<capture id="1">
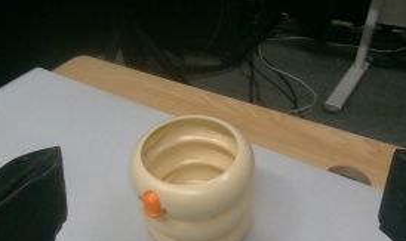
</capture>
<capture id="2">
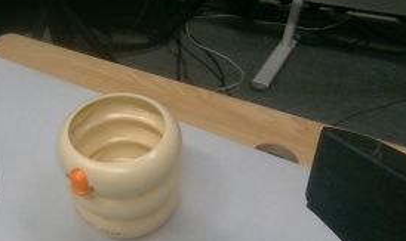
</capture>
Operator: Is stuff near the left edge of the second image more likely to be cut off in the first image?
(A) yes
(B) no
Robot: (B) no
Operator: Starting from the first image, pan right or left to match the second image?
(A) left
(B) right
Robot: (B) right
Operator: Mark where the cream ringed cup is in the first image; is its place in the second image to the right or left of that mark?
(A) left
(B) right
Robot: (A) left
